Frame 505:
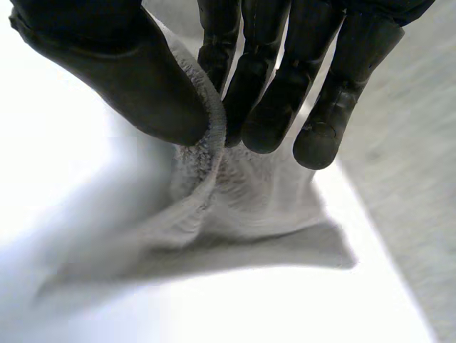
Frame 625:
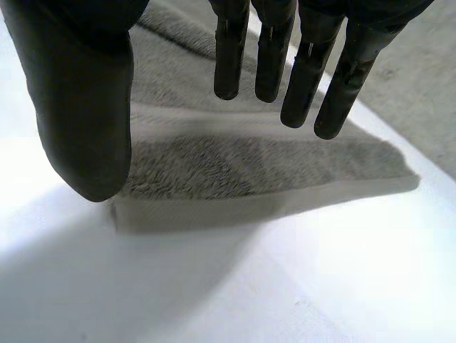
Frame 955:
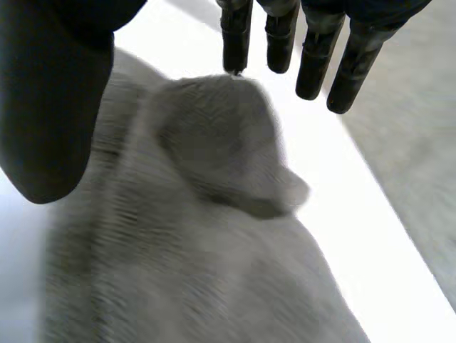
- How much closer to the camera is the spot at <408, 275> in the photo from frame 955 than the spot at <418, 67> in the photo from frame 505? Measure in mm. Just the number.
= 74
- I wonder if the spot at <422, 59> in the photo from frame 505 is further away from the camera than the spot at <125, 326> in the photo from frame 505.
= yes
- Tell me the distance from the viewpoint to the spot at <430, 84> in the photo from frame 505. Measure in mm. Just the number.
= 481
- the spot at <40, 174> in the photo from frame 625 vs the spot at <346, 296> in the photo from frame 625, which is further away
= spot at <346, 296> in the photo from frame 625
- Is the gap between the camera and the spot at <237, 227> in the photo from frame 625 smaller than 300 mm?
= yes
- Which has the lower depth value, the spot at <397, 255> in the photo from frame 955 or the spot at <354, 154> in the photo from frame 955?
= spot at <397, 255> in the photo from frame 955
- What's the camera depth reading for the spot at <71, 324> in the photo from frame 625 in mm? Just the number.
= 99
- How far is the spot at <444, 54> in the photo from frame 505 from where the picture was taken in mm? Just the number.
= 466
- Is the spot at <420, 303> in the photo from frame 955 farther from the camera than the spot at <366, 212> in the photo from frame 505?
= no
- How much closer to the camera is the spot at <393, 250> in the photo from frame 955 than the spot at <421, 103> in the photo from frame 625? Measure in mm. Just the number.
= 126
